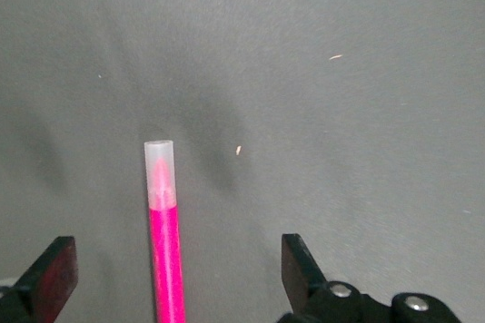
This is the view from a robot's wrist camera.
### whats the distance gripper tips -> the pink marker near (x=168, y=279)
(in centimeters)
About 3.9 centimeters.

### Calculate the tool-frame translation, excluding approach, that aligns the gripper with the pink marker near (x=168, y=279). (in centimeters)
0.9 centimeters to the left and 2.6 centimeters down.

